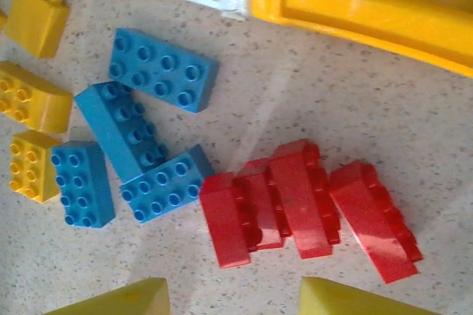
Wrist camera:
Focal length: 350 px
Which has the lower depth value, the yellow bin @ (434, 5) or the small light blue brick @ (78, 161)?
yellow bin

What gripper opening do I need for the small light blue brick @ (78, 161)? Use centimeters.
3.5

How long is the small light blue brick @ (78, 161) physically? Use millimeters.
64

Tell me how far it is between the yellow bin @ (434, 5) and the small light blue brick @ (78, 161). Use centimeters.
22.3

